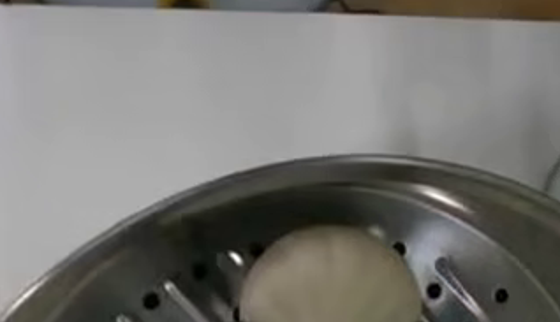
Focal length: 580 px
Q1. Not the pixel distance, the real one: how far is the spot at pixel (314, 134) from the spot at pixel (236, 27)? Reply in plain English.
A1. Roughly 3.5 in in a straight line.

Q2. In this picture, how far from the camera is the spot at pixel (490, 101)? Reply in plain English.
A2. Around 16.3 in.

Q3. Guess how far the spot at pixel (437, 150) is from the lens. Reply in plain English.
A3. The spot at pixel (437, 150) sits about 16.1 in away.

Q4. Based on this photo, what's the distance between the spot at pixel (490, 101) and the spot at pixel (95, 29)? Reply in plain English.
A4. About 10.8 in, straight-line.

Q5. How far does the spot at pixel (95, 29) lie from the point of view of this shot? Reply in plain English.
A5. Maybe 14.8 in.

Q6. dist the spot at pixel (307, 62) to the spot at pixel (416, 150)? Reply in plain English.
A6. roughly 3.9 in

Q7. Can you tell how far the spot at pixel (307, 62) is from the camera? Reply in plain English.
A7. 15.6 in from the camera.

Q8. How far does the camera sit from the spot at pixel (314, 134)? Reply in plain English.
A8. 15.4 in.

